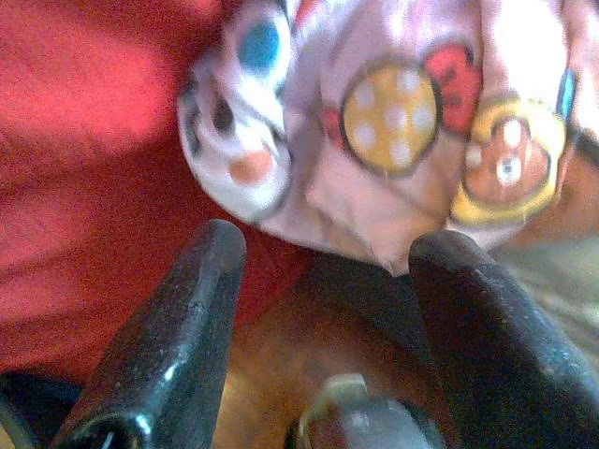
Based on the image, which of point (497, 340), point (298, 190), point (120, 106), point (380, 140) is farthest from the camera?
point (298, 190)

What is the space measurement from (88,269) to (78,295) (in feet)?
0.09

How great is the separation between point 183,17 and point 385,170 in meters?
0.14

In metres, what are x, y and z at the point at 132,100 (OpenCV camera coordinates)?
(-0.085, -0.064, 0.191)

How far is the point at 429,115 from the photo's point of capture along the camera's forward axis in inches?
8.28

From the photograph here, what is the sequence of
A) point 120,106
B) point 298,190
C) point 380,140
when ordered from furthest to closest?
point 298,190 → point 380,140 → point 120,106

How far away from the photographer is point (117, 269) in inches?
10.84

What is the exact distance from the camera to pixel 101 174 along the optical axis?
20.8cm

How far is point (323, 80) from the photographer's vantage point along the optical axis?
0.23 meters

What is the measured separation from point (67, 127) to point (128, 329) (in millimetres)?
142

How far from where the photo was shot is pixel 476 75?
0.20 meters

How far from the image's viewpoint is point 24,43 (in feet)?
0.47

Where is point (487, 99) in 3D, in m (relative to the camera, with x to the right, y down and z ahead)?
(0.100, -0.067, 0.197)

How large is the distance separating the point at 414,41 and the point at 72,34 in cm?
17.2

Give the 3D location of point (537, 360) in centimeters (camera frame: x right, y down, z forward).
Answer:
(3.6, 2.0, 5.6)

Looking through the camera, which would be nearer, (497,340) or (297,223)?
(497,340)

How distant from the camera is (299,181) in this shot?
25.5cm

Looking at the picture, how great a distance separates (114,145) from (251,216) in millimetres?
94

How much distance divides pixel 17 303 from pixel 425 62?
11.39 inches

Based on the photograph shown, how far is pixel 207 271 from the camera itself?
0.238 feet

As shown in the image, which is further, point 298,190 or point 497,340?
point 298,190

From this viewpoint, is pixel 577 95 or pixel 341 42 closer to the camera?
pixel 577 95

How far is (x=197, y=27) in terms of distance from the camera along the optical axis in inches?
7.91
